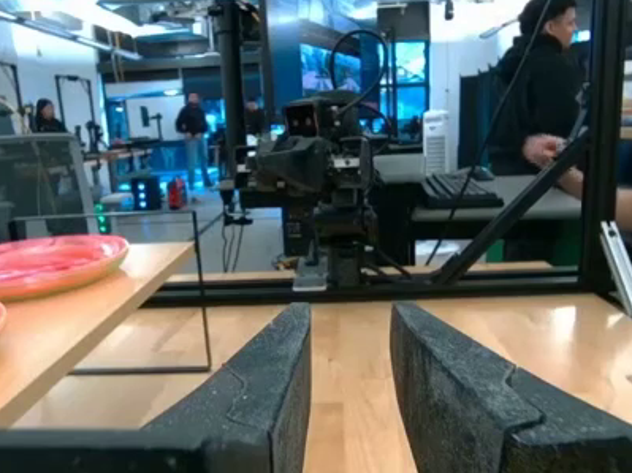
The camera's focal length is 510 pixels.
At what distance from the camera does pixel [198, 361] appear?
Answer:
The camera is 60.1 centimeters from pixel [198, 361].
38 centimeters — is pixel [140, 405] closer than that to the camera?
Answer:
No
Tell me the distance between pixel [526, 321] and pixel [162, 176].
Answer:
It comes to 465.4 centimeters.
